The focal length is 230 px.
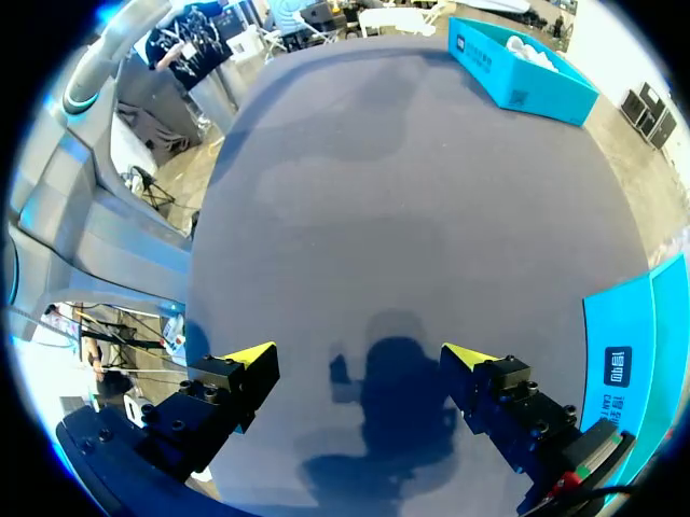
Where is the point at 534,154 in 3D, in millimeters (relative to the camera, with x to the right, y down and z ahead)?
(320, -203, 288)

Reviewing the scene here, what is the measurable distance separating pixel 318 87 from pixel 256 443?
72.6cm

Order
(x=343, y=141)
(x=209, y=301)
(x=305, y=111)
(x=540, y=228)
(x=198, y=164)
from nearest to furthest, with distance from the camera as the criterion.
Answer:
(x=540, y=228)
(x=209, y=301)
(x=343, y=141)
(x=305, y=111)
(x=198, y=164)

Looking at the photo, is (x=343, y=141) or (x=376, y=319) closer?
(x=376, y=319)

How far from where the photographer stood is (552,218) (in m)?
0.25

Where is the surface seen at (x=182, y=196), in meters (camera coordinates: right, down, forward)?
(-1.619, -0.624, 1.534)

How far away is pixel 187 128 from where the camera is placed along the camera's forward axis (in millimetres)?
1587

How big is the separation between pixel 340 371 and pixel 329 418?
0.220 ft

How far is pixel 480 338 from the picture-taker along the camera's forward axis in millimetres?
232

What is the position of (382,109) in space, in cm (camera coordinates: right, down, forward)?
(4.3, -30.0, 36.2)

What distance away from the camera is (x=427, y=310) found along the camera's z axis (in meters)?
0.25

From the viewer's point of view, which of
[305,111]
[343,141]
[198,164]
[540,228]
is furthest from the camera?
[198,164]

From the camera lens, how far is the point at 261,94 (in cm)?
47.2

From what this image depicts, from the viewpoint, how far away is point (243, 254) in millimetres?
315

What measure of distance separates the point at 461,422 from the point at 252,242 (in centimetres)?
38.2

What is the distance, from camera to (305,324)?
27.0 cm

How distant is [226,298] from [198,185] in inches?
73.01

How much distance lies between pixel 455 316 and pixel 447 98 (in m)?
0.43

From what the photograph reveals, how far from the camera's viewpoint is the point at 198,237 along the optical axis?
0.34 metres

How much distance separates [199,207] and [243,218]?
1560 mm

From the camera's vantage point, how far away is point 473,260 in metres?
0.26

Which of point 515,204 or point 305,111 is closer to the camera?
point 515,204

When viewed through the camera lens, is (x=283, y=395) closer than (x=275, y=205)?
Yes
